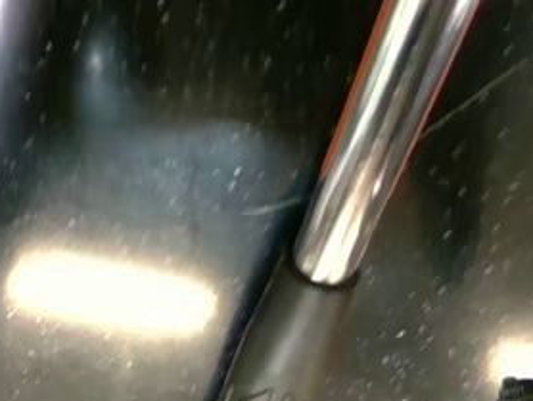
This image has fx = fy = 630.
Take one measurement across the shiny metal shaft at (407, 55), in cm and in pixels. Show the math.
Physical size ≈ 1.1 cm
Endpoints: (371, 39), (446, 72)
Size in the image = sqrt((446 - 371)^2 + (72 - 39)^2) = 82 px
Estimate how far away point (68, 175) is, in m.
0.099
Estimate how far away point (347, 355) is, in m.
0.116
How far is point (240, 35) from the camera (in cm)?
8.5
